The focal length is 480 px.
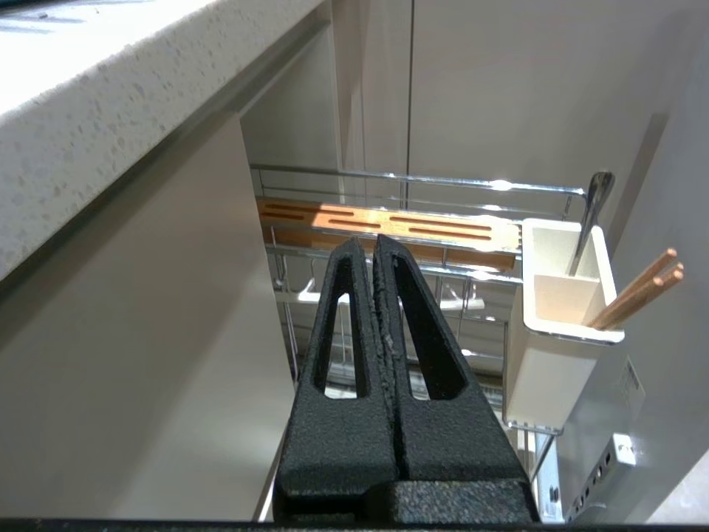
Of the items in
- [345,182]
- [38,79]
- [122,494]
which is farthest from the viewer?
[345,182]

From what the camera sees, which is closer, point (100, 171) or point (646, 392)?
point (100, 171)

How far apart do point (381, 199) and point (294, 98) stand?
0.22m

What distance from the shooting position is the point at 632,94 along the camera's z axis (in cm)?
61.8

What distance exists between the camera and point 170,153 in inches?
11.01

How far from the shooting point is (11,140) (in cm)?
13.3

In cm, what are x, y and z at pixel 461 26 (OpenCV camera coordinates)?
(13.4, -30.3, 61.8)

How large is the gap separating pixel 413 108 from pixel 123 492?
23.84 inches

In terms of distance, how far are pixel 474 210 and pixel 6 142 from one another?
0.70 metres

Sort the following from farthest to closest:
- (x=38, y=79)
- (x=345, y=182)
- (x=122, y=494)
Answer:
(x=345, y=182) > (x=122, y=494) > (x=38, y=79)

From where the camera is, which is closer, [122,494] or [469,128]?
[122,494]

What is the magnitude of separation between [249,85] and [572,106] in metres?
0.45

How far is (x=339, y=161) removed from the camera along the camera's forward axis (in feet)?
2.32

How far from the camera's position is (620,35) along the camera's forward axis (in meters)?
0.58

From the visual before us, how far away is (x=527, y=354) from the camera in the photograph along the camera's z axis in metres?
0.49

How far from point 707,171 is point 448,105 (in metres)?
0.32

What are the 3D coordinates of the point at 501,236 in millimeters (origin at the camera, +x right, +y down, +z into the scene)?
(170, -33, 569)

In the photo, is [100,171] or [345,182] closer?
[100,171]

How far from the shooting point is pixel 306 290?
63.6 cm

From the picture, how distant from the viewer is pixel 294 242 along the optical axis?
629 millimetres

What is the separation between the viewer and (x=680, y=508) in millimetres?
871

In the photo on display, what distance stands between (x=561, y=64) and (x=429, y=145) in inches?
7.79

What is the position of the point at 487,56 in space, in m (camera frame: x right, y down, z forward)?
(0.170, -0.271, 0.631)
